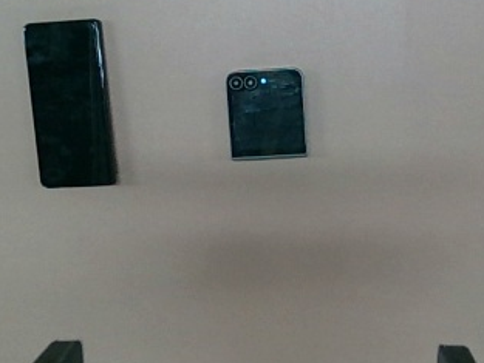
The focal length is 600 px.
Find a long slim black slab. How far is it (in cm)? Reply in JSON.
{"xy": [71, 102], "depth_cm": 56.4}
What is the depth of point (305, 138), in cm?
56.7
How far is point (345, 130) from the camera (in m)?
0.571
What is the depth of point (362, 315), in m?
0.600
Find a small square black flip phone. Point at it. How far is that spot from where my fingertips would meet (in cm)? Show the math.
Where the fingertips would meet: pixel (262, 358), depth: about 16.4 cm
Small square black flip phone: pixel (266, 115), depth: about 56.5 cm
Forward = object depth - fingertip depth = 56.5 - 16.4 = 40.1 cm
Right of the fingertips: about -2.1 cm
Down from the fingertips: about -7.8 cm
Distance = sqrt(forward^2 + right^2 + down^2) = sqrt(40.1^2 + (-2.1)^2 + (-7.8)^2) = 40.9 cm
